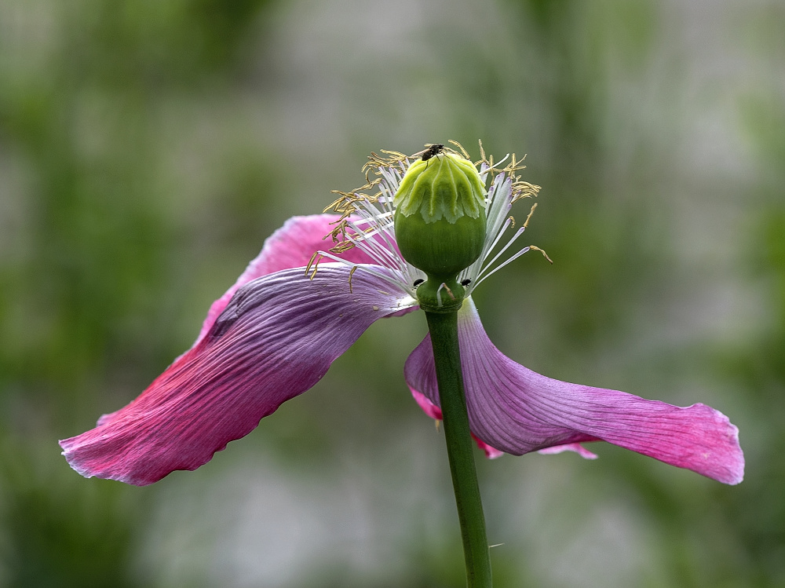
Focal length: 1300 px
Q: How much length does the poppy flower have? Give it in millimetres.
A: 100
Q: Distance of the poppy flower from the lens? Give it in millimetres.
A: 199
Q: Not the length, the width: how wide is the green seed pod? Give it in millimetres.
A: 13
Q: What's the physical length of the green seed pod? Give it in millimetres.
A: 18
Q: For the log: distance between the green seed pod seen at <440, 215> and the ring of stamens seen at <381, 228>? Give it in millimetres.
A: 24
